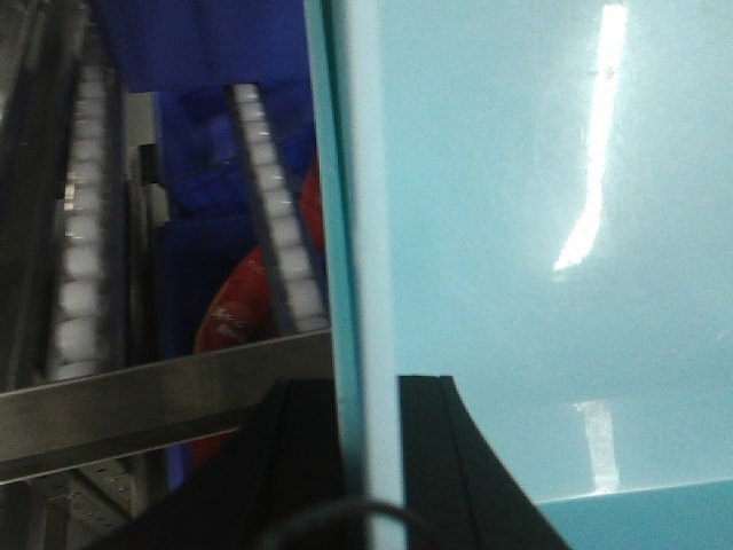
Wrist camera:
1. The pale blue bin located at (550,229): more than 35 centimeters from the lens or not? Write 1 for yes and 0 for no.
0
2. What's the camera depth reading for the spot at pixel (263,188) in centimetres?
56.5 centimeters
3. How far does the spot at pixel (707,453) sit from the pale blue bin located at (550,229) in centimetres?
10.0 centimeters
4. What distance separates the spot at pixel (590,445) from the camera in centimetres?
19.8 centimeters
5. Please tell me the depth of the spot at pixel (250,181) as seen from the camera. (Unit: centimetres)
58.2 centimeters
